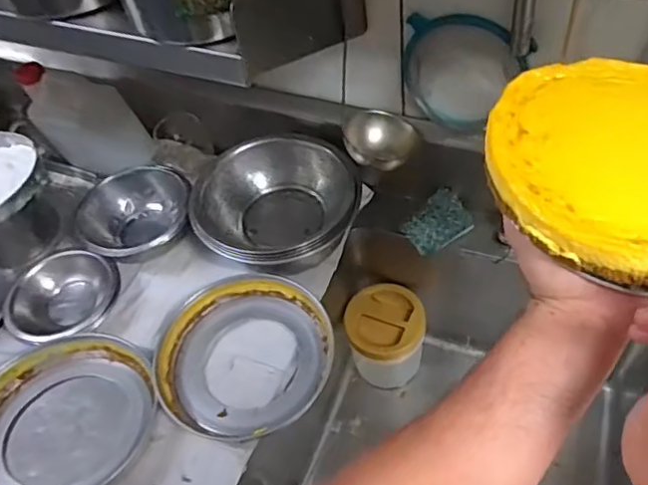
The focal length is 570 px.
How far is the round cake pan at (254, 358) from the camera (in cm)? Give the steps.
Edge pixels: (154, 359), (332, 358)
Physical size ~ 24.7 cm
Size in pixels = sqrt((332 - 154)**2 + (359 - 358)**2) = 178 px
Depth = focal length * physical size / size in pixels = 570 * 24.7 / 178 = 79.1 cm
